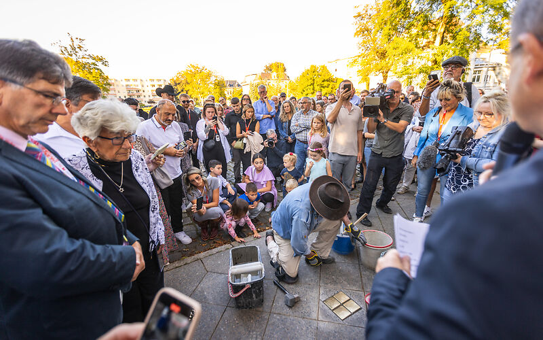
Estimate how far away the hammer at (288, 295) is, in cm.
247.9
